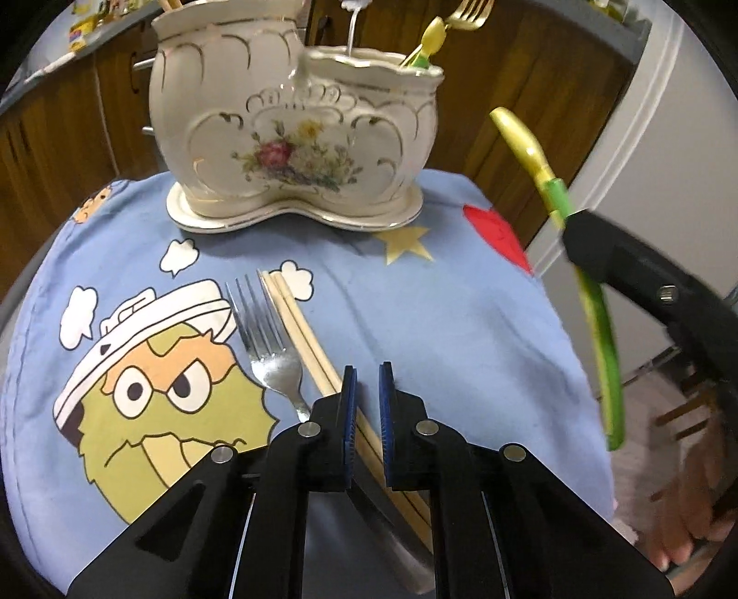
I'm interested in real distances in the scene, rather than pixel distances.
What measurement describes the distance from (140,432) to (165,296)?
8.2 centimetres

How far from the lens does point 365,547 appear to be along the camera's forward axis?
0.09 meters

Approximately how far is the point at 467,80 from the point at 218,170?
33.2 cm

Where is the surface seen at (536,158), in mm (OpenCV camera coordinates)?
(56, -49, 75)

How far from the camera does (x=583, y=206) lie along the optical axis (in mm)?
233

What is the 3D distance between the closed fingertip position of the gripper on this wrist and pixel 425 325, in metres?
0.05

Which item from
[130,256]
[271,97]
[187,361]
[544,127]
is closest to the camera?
[271,97]

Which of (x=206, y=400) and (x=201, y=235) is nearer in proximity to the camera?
(x=206, y=400)

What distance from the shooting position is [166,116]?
88 mm

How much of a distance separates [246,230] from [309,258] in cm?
5.2

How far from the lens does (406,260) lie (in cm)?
18.7

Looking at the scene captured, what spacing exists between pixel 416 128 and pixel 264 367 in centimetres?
14.4

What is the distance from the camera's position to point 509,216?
384 mm

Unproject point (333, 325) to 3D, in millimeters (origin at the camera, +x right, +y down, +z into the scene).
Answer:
(-19, 12, 152)

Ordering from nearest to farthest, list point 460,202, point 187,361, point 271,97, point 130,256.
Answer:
point 271,97 → point 187,361 → point 130,256 → point 460,202

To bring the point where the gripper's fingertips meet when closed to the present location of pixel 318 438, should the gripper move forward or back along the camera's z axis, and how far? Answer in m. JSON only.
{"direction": "back", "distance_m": 0.057}

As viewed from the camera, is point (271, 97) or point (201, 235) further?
point (201, 235)

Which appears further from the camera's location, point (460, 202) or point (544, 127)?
point (544, 127)

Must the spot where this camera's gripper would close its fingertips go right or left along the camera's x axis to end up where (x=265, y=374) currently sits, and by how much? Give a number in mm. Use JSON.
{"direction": "left", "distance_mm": 50}

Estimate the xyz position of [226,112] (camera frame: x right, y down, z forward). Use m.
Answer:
(-0.065, -0.087, 0.095)

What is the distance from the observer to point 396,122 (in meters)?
0.12

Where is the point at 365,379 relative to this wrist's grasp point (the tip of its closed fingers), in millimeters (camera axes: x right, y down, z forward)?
(-2, 3, 6)

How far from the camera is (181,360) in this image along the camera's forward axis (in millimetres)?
122

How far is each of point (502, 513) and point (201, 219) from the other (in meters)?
0.20

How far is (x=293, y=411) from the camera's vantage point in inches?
4.79

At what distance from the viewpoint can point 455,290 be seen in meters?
0.18

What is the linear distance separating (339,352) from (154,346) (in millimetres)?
104
